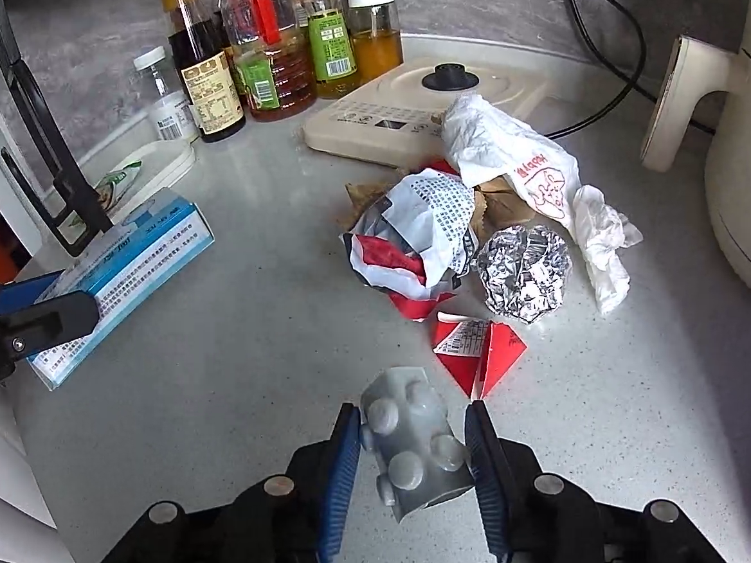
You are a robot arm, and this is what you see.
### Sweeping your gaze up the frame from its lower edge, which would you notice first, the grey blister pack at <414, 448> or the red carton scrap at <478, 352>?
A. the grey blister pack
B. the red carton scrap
A

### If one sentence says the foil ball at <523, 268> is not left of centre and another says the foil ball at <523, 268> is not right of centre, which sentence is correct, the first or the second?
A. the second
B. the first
B

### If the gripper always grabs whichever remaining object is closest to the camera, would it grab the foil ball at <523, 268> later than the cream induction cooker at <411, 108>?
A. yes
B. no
B

